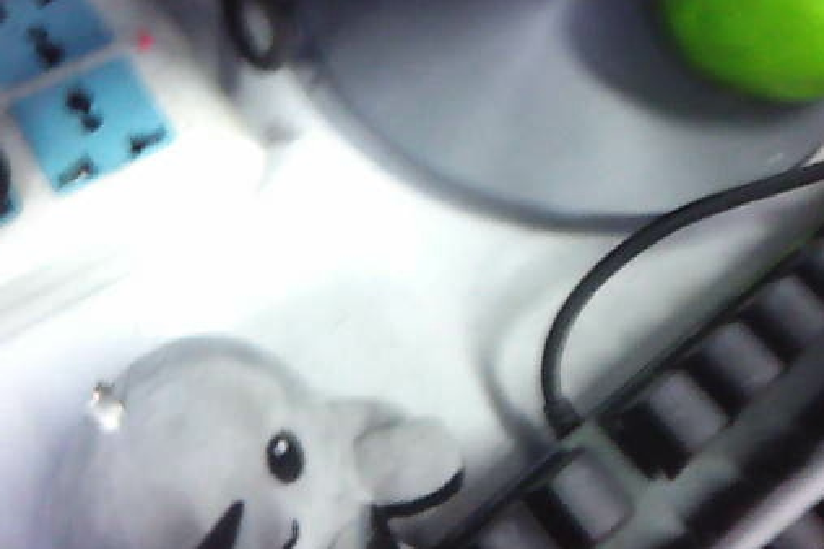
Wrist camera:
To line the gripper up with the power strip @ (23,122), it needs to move 8.6 cm to the left.
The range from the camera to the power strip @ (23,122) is 19.7 cm.
